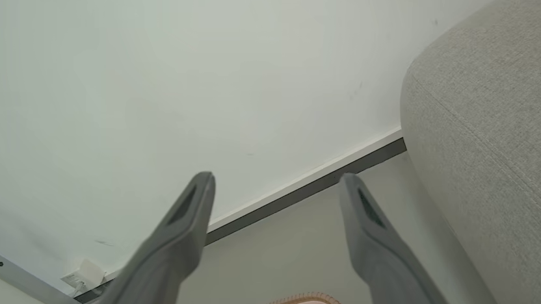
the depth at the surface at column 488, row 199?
About 255mm.
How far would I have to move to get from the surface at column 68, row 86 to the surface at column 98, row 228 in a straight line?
About 435mm.
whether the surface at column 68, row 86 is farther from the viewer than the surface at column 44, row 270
No.
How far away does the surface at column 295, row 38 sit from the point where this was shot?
About 633mm.
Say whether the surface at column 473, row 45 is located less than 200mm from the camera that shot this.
No.
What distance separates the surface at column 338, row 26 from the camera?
About 620mm.
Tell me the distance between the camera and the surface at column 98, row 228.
About 920mm.
